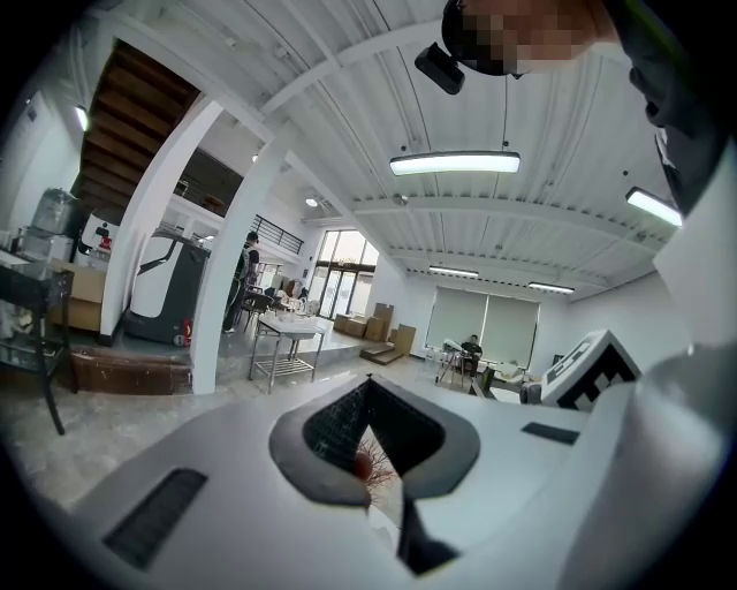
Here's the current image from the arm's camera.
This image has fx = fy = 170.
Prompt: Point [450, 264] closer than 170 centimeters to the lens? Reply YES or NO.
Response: NO.

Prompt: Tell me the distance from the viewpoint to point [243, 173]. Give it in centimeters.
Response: 495.9 centimeters.

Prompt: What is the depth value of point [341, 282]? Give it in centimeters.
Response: 583.6 centimeters.

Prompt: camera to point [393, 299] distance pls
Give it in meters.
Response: 5.500 meters.

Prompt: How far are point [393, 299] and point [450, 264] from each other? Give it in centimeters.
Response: 214.8 centimeters.

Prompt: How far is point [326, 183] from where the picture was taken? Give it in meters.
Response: 2.061 meters.

